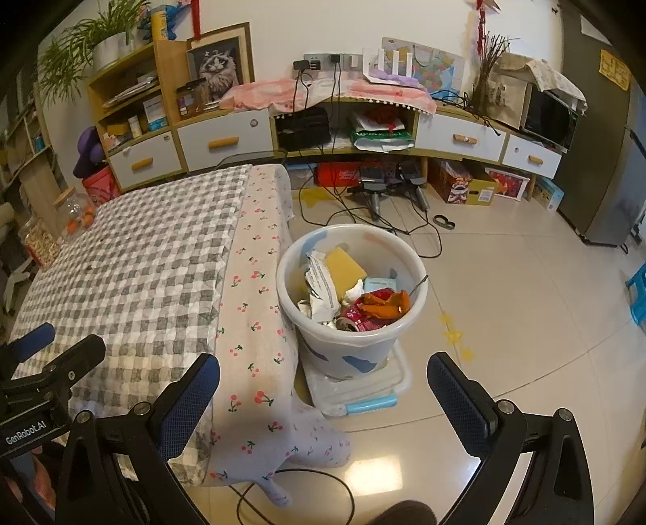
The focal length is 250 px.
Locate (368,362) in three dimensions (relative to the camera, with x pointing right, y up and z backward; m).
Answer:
(0.063, -0.111, -0.337)

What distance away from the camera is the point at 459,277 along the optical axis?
0.691 m

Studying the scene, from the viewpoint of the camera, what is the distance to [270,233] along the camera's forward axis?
352mm

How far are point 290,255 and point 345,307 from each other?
0.325 ft

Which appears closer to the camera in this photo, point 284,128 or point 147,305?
point 147,305

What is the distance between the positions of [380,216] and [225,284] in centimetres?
67.3

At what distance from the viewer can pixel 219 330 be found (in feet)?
0.822

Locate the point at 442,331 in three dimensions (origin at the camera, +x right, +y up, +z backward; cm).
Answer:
(30.3, -12.1, -58.1)

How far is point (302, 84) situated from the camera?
68.5 centimetres

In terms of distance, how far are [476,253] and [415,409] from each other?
59.5cm

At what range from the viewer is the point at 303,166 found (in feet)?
3.069

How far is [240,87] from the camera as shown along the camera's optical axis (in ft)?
2.363

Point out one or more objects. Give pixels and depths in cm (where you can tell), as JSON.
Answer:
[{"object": "orange wrapper", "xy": [385, 303], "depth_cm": 28.6}, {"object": "yellow sponge", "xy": [343, 266], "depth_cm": 35.6}, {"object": "clear lidded box", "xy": [363, 394]}, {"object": "crushed red can", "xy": [365, 315], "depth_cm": 29.6}, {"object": "white bucket", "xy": [310, 337], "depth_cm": 27.3}]

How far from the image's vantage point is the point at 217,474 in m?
0.150

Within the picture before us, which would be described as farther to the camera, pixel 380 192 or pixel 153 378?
pixel 380 192

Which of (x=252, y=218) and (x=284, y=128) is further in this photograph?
(x=284, y=128)

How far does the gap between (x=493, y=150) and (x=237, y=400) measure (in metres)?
1.271

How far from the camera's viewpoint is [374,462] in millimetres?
394
